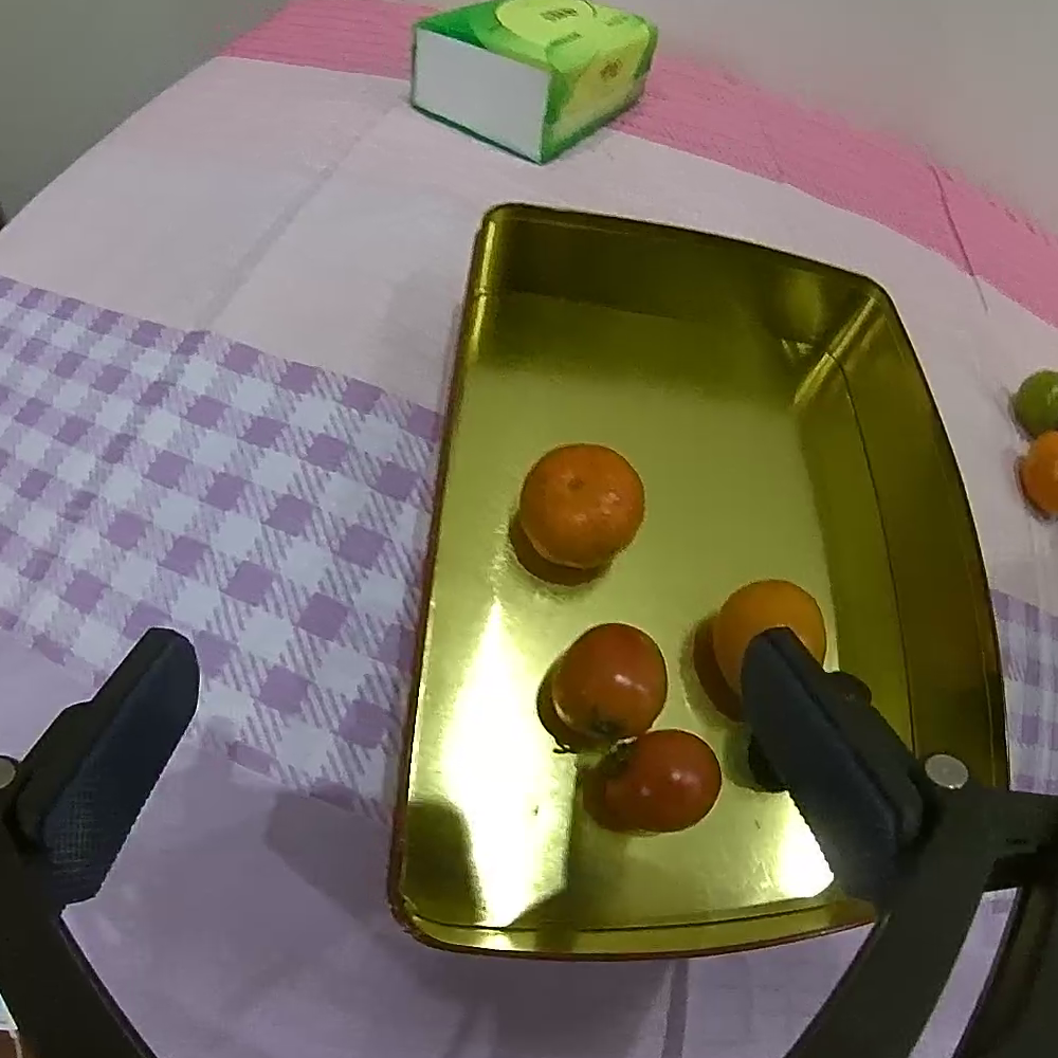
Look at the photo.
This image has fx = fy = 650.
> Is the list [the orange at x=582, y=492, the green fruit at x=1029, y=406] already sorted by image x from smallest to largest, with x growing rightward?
yes
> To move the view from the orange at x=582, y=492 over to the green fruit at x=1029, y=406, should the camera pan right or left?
right
